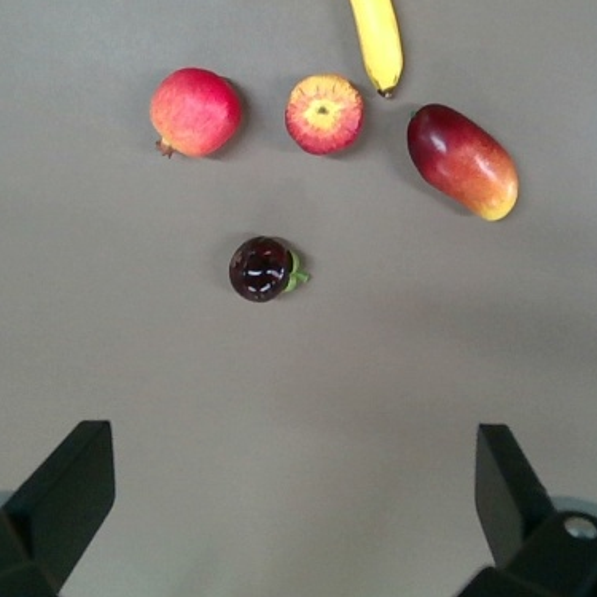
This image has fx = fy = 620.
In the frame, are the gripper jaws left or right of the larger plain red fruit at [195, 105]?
right
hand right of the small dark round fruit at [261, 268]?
yes
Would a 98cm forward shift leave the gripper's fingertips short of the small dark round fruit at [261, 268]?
no
